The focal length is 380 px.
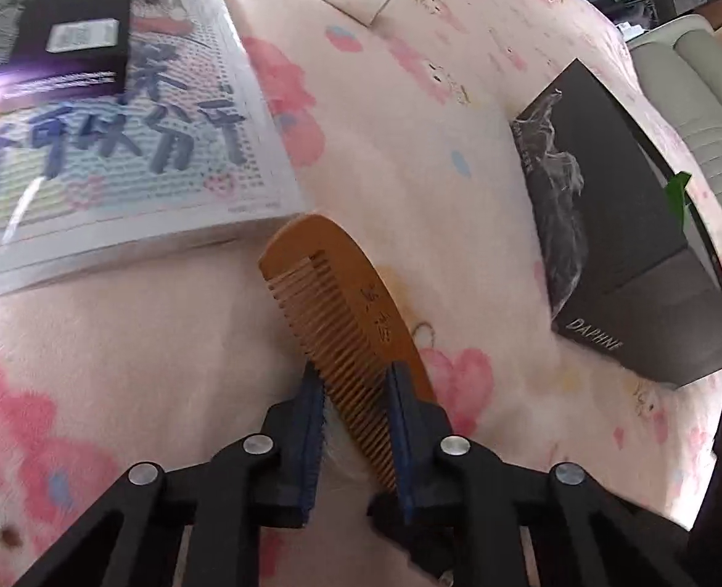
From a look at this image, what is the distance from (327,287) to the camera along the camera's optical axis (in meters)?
0.114

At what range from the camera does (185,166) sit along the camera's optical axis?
0.114 m

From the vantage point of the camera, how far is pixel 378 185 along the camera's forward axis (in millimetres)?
173

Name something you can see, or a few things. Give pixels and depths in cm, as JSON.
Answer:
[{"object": "black DAPHNE box", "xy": [619, 256], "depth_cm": 19.5}, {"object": "flat printed packet", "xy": [65, 183], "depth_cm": 8.8}, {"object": "brown wooden comb", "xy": [349, 318], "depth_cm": 11.6}]

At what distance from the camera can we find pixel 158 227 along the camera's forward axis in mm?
103

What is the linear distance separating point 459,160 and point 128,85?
0.614ft

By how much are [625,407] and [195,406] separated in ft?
1.048

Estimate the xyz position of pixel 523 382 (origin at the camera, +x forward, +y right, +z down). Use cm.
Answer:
(18.4, 8.6, 4.8)

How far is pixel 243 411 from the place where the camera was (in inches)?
4.08

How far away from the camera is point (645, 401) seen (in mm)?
285

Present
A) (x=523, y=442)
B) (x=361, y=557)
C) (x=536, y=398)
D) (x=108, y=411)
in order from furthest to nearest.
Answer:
(x=536, y=398) → (x=523, y=442) → (x=361, y=557) → (x=108, y=411)

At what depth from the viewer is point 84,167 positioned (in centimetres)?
9.3

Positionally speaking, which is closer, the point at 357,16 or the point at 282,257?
the point at 282,257

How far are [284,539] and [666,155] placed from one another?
913 mm

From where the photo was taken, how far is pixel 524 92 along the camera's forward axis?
38.4 cm

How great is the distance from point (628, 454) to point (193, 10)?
415mm

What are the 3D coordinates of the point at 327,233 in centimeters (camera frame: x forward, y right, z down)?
(11.9, -1.1, -1.9)

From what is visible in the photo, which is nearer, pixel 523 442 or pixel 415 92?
pixel 523 442
